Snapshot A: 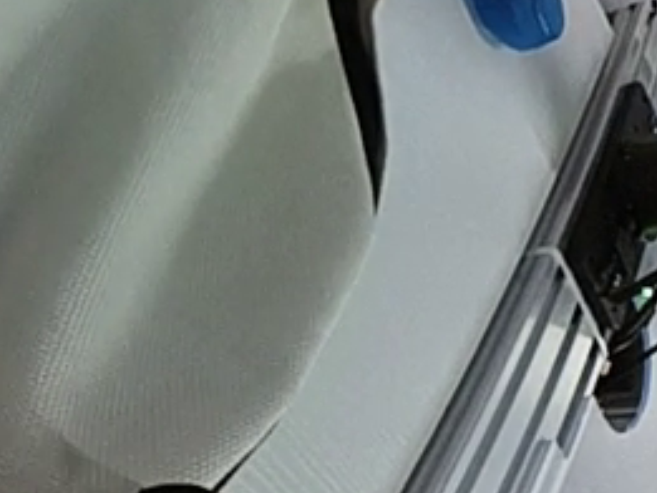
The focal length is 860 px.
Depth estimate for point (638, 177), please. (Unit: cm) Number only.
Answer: 54
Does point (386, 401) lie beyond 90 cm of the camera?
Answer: no
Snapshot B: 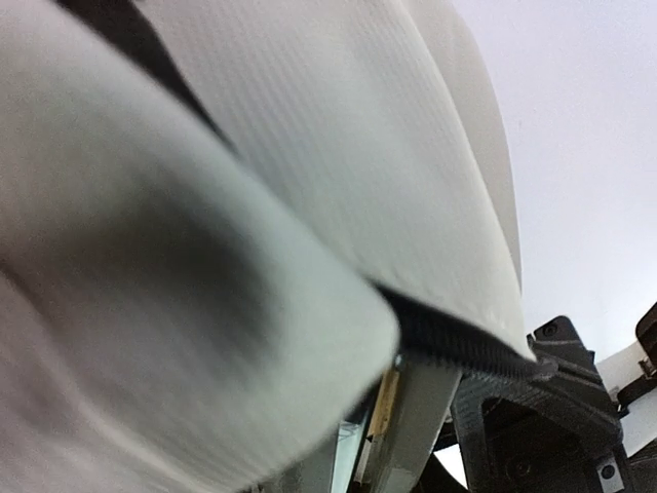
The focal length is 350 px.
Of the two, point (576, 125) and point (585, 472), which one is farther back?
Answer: point (576, 125)
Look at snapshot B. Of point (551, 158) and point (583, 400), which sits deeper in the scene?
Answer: point (551, 158)
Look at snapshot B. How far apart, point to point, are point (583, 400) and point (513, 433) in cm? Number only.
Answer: 3
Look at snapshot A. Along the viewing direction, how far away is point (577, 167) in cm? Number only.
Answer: 54
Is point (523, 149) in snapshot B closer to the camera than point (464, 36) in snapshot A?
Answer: no
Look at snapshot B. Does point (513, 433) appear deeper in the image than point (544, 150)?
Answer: no
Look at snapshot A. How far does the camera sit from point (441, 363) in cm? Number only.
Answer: 41
